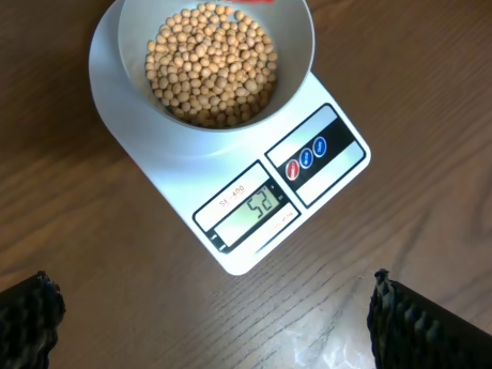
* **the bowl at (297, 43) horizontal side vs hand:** right
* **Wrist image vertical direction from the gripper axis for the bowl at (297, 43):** up
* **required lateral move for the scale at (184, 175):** left
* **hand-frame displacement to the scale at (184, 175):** 3 cm to the left; 4 cm down; 16 cm forward
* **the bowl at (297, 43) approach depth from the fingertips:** 17 cm
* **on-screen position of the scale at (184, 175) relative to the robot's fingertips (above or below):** above
